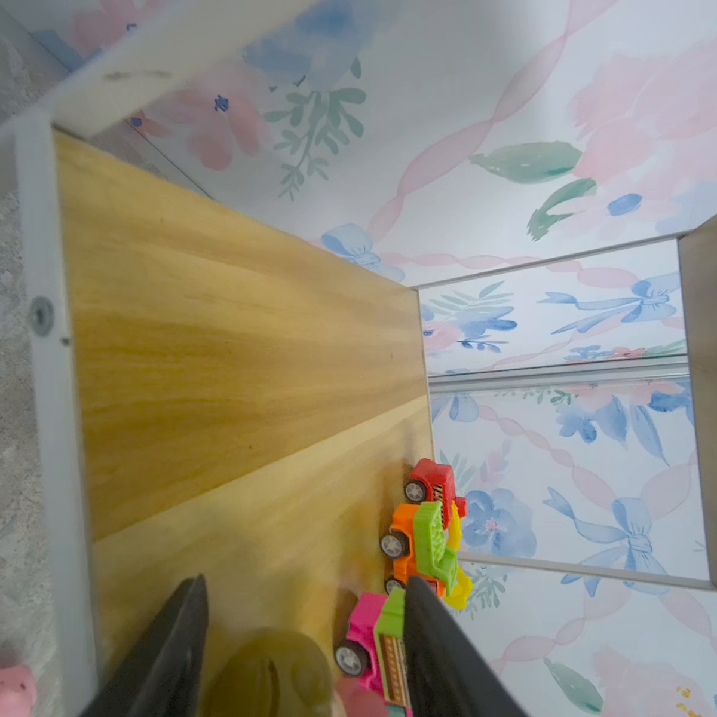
the red car seen at column 429, row 484 horizontal side vs hand: right
gripper translation to the pink pig seen at column 3, row 693: 0.131 metres left, 0.112 metres down and 0.038 metres forward
the pink car seen at column 370, row 653 lateral offset from jaws: 0.027 metres right
